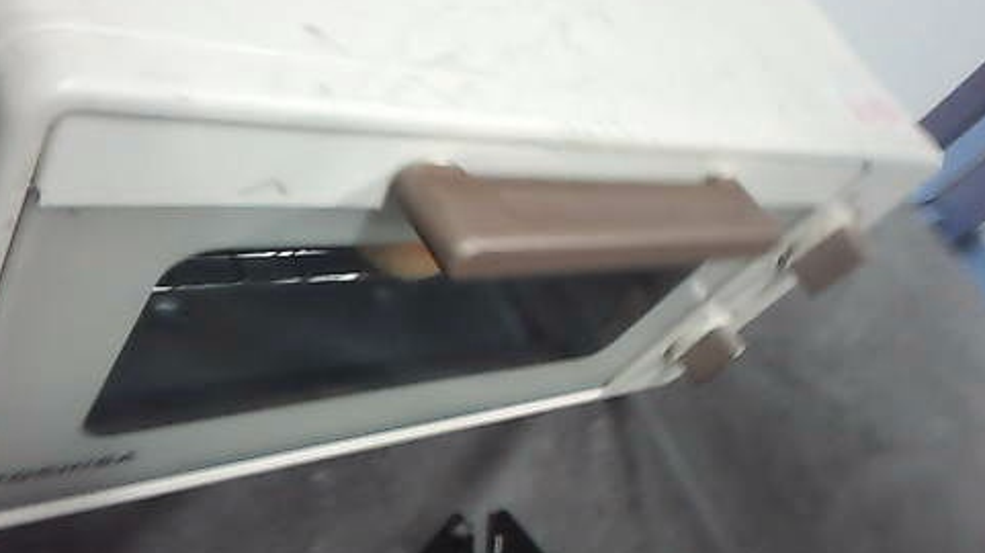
Q: With depth held fixed, what translation aligns the gripper with the oven @ (388, 175)? I need it in m. No need to be exact. Use a full sentence.
A: To point right at the oven @ (388, 175), I need to shift 0.02 meters left and 0.03 meters up.
Q: remaining gripper advance to the oven @ (388, 175)? I need it in m. No need to be exact. Use a full sentence.
A: The oven @ (388, 175) lies ahead of the gripper tips, along the gripper axis, by 0.09 meters.
